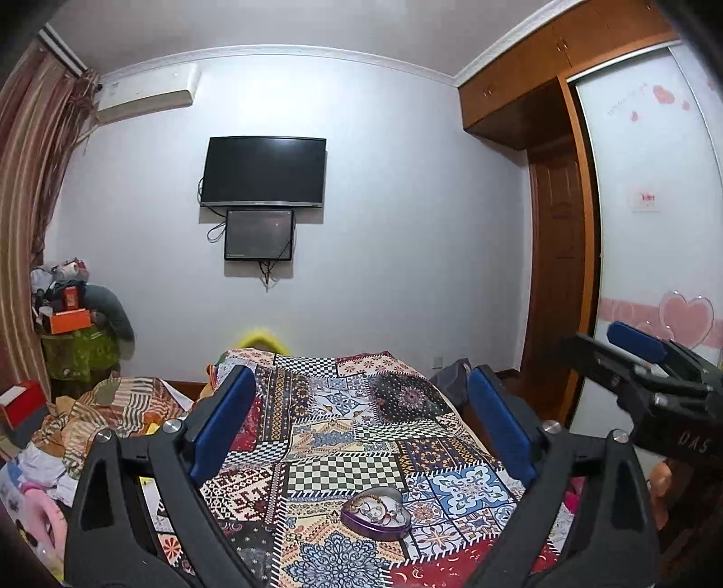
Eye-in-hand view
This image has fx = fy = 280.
[request] Is the separation between the purple heart-shaped tin at column 376, row 513 and the camera under 69 centimetres?
[reply] yes
[request] What is the true 3D distance from the wooden door at column 561, row 290 to the surface at column 375, row 196? Roughly is fine. Say it as you would aloud.
[reply] one hundred fifty-three centimetres
[request] Of the TV at column 265, row 171 and the wooden door at column 561, row 290, which is a longer way from the camera?
[reply] the wooden door
[request] Give me the depth of the surface at column 375, row 196. Roughly is fine. Say it as you would aloud.
[reply] one hundred sixty-nine centimetres
[request] Measure the TV at column 265, row 171 to the purple heart-shaped tin at column 376, row 513, straight line. Roughly is fine. Say it as you would aloud.
[reply] one hundred sixty-one centimetres
[request] How far away does the surface at column 279, row 430 sit from the point where this was shot? Roughly is fine. Say it as you would aloud.
[reply] sixty-seven centimetres
